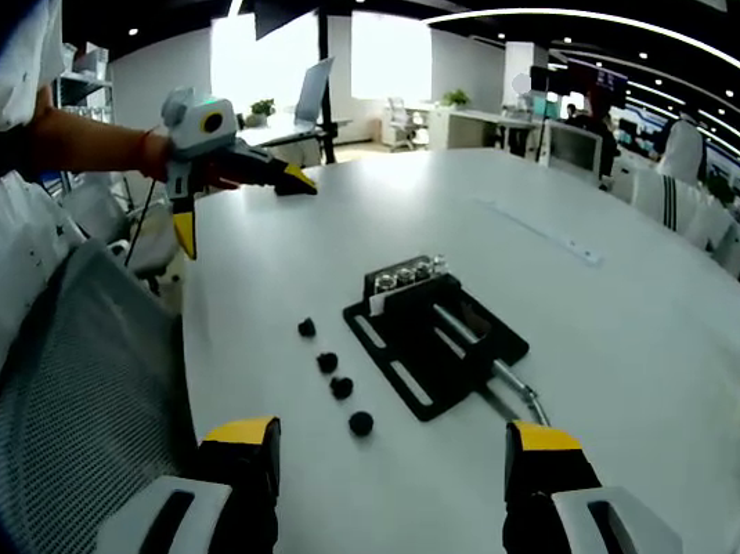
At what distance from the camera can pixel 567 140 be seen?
1.54m

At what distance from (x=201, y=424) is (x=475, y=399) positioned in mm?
240

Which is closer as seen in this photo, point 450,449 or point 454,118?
point 450,449

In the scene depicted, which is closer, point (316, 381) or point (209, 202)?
point (316, 381)

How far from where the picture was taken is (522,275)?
36.4 cm

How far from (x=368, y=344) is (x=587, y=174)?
2.07 meters

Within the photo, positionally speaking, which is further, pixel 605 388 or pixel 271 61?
pixel 271 61

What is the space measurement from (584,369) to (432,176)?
61.1cm

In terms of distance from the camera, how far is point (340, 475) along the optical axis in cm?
17.5

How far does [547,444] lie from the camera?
0.07 meters

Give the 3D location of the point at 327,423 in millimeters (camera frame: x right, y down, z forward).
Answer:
(-35, 116, 212)

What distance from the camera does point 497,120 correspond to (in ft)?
9.74

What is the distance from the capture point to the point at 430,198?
1.937ft

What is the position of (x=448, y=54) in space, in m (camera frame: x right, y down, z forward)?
(1.440, -4.322, 4.317)

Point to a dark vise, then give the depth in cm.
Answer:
(435, 335), 26.4 cm

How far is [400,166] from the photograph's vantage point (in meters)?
0.80

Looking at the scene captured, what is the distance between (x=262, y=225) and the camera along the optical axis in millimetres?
507

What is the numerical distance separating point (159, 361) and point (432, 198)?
557mm
